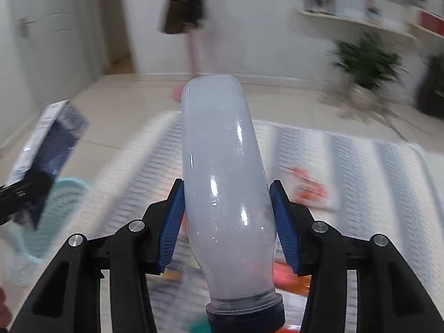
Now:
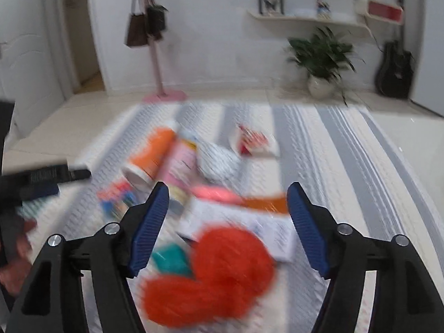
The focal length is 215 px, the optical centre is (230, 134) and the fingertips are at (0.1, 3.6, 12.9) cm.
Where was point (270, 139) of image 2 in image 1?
[329, 189]
